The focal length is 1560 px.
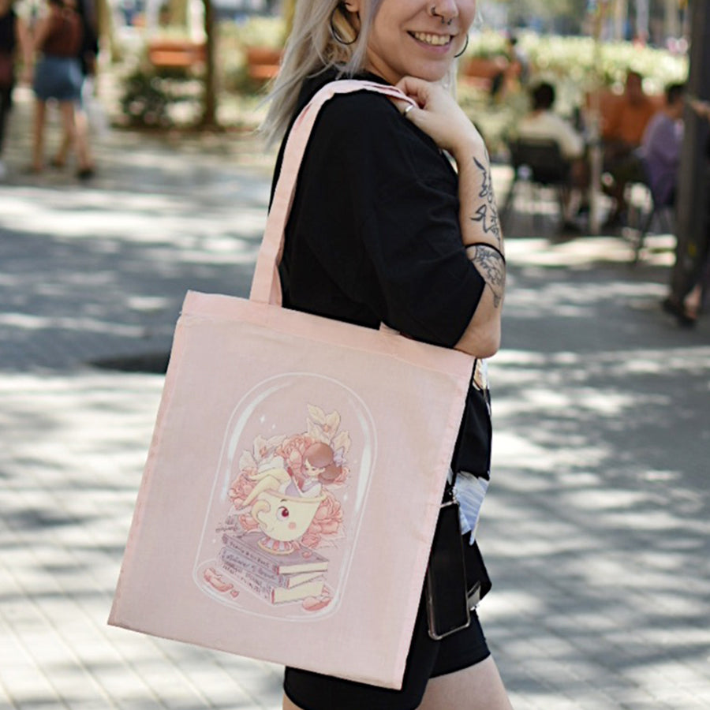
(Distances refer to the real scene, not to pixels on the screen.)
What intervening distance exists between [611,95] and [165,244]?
6.82 m

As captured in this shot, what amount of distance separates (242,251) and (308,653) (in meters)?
10.4

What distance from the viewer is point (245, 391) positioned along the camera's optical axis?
7.63ft

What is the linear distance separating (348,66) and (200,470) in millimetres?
663

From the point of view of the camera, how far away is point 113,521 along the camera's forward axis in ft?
18.9

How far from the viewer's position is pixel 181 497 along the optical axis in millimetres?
2352

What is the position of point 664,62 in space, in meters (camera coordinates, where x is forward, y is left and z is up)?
(29.78, -5.92, 5.59)

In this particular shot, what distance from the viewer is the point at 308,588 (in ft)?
7.57

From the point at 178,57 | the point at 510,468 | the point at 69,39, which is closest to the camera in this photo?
the point at 510,468

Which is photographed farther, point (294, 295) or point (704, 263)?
point (704, 263)

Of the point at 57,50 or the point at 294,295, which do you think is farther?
the point at 57,50

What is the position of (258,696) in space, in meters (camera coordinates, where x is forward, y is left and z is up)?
(4.30, 0.27, -0.95)

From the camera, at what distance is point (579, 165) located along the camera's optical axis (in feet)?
50.3

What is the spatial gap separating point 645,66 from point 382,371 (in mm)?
27297

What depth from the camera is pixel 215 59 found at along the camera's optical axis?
22125 mm

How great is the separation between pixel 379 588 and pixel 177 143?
1982 centimetres

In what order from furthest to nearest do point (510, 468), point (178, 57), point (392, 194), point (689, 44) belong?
point (178, 57), point (689, 44), point (510, 468), point (392, 194)

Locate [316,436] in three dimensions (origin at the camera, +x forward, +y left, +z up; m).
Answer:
(2.30, 0.06, -0.12)

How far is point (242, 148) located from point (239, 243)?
28.0 feet

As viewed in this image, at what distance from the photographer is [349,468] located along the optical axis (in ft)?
7.54

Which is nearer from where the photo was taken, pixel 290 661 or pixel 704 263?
pixel 290 661

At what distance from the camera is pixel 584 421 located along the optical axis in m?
7.79

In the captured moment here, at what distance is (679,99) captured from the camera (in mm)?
13719
